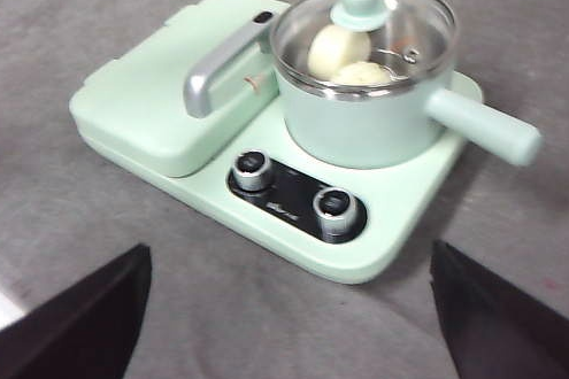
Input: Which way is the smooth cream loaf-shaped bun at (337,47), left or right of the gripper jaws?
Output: The smooth cream loaf-shaped bun at (337,47)? right.
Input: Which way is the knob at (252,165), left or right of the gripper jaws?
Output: It's left for the knob at (252,165).
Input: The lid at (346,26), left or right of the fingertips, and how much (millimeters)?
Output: 46 millimeters to the right, roughly.
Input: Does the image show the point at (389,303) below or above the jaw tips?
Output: In the image, the point at (389,303) is below the jaw tips.
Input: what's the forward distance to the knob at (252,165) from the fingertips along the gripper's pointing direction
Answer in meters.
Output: About 0.30 meters, forward only.
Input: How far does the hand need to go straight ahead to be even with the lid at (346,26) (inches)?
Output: Estimated 12 inches.
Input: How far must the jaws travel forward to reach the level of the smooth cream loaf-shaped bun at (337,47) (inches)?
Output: It's 14 inches.
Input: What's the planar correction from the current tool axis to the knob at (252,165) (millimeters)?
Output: Move 31 millimeters to the left and 112 millimeters down.
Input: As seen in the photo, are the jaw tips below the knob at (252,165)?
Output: Yes.
